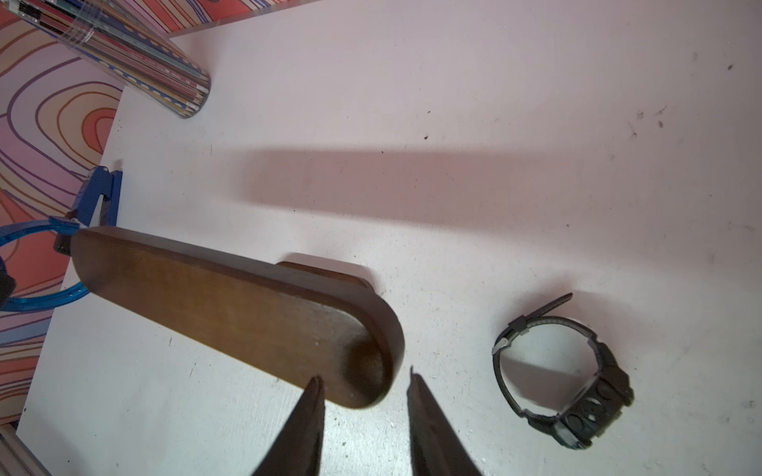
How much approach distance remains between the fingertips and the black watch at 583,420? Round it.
3 cm in the pointing direction.
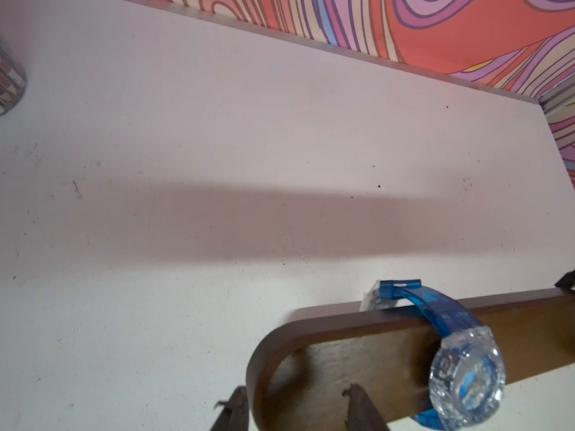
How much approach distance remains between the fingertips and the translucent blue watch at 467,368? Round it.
2 cm in the pointing direction.
